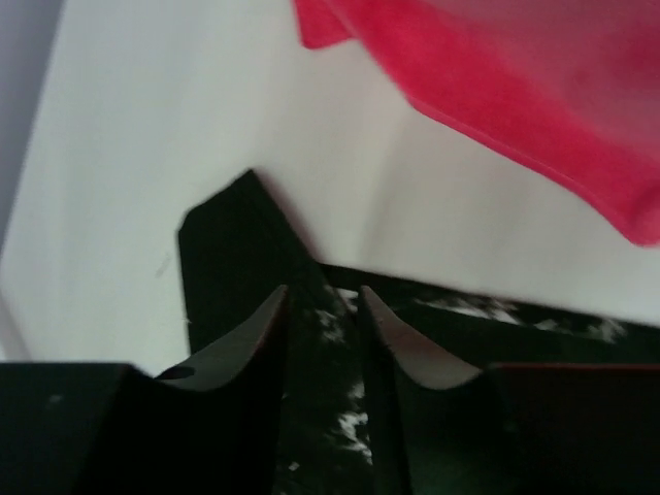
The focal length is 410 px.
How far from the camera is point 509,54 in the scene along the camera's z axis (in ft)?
0.80

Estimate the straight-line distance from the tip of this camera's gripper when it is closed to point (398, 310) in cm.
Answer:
12.7

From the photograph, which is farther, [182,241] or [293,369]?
[182,241]

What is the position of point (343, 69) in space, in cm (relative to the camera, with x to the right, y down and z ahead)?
(0.9, -12.7, 28.5)

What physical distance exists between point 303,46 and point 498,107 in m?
0.15

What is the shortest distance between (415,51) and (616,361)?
0.727 feet

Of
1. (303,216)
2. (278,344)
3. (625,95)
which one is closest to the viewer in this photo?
(278,344)

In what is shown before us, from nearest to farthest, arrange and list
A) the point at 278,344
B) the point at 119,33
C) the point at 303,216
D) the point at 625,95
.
the point at 278,344 → the point at 625,95 → the point at 303,216 → the point at 119,33

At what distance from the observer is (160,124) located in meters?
0.34

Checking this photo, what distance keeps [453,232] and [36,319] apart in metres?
0.39

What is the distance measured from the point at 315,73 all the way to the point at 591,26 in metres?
0.17

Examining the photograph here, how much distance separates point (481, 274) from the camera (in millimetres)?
252

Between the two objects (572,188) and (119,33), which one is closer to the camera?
(572,188)

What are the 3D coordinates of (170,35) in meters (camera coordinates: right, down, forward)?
(-0.136, -0.181, 0.339)

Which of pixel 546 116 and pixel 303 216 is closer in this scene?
pixel 546 116

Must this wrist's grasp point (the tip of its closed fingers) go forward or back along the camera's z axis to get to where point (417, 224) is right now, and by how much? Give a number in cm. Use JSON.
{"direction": "forward", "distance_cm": 11.7}

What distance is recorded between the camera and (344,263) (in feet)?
0.93

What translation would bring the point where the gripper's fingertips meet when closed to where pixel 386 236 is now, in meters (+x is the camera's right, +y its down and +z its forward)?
(0.040, -0.027, 0.123)

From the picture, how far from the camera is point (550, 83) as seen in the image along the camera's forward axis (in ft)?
0.77

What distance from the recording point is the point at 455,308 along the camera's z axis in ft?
0.83

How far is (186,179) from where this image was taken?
33.0 centimetres

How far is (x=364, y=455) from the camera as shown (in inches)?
3.12

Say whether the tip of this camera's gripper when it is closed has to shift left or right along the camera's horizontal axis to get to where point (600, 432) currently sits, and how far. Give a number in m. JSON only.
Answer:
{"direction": "right", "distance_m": 0.024}

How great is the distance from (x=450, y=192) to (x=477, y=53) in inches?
3.43

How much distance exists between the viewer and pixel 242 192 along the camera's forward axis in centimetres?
30.7

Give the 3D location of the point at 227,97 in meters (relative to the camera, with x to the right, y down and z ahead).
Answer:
(-0.082, -0.120, 0.318)

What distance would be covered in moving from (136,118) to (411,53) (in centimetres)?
23.9
